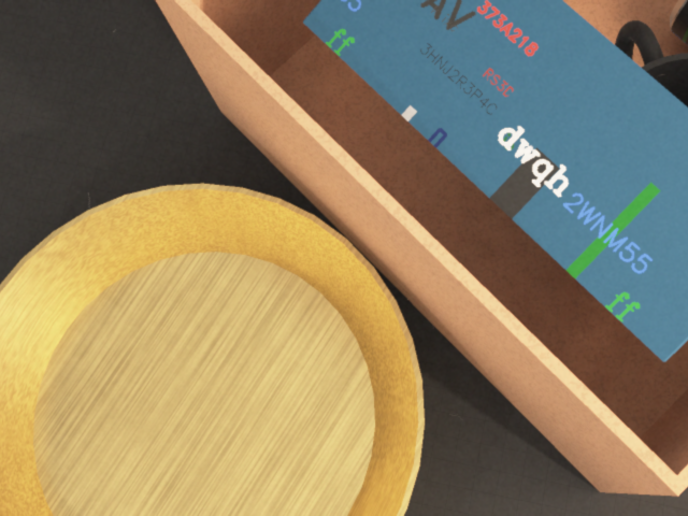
How far do you reckon the box at [575, 151] is from point [80, 479] in metres? Leave out the unit. -> 0.321
If I'm looking through this camera, how far away is the box at [575, 151] in metres? Leave out the unit. -> 0.364
Please tell me the depth of point [80, 479] as seen from the camera. Answer in metres. Leave out the unit. -> 0.521
camera distance: point [555, 15] less than point [424, 187]? -> yes
Looking at this photo, what's the depth of point [591, 312] in metres? Leave out the unit. -> 0.516
How far is point [591, 312] from point [506, 344] in metres? Leave out the unit. -> 0.152
Please report the distance between the lens and point [230, 469]. Answer in metres. Leave out the unit. -> 0.515
